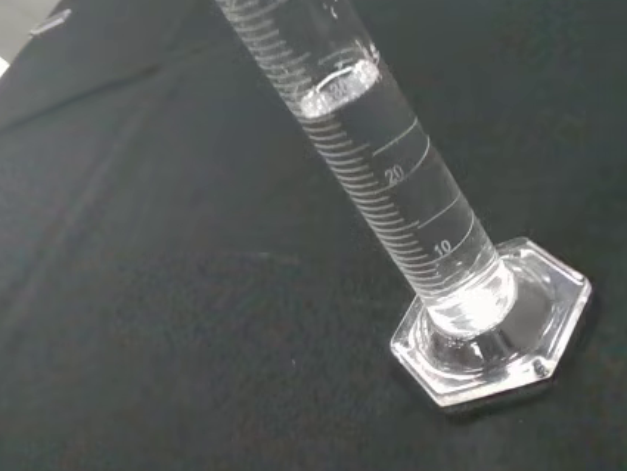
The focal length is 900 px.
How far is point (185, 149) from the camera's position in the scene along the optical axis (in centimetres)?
47.6

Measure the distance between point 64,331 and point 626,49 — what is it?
10.41 inches

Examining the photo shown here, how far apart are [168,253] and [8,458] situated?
10.9cm

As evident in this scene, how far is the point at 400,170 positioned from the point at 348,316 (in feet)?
0.32

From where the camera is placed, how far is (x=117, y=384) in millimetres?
357

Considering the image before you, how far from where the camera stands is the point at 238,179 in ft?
1.39

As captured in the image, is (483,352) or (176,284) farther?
(176,284)

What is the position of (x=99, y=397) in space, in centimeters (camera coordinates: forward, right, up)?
(35.7, -8.5, -6.4)

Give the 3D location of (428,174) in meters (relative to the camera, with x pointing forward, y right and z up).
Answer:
(0.229, 0.029, 0.015)

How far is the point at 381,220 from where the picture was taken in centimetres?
23.4

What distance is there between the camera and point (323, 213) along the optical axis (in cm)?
36.5

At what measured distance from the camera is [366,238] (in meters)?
0.34

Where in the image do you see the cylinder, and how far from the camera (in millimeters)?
[365,133], 217 millimeters

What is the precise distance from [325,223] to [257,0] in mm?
169

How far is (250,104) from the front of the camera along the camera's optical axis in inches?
18.66

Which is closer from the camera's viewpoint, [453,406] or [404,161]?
[404,161]

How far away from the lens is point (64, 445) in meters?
0.35

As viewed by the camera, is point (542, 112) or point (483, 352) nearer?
point (483, 352)
